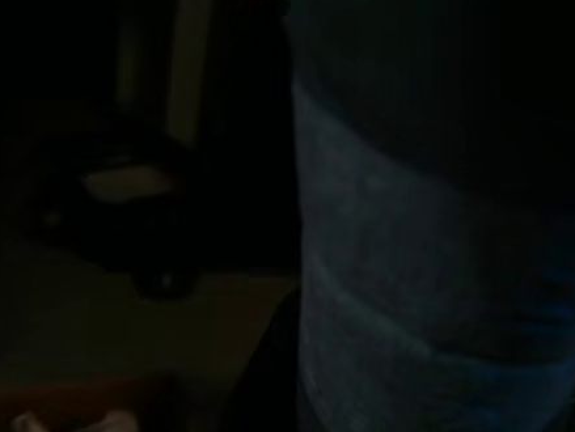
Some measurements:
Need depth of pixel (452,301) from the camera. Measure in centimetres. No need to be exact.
5 centimetres.
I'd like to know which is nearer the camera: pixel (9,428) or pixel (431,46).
Pixel (431,46).
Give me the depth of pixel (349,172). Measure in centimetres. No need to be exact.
5 centimetres.
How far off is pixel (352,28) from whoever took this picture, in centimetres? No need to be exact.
5 centimetres.
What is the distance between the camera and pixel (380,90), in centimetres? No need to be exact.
4 centimetres.
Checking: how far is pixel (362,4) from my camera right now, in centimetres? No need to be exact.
6 centimetres.
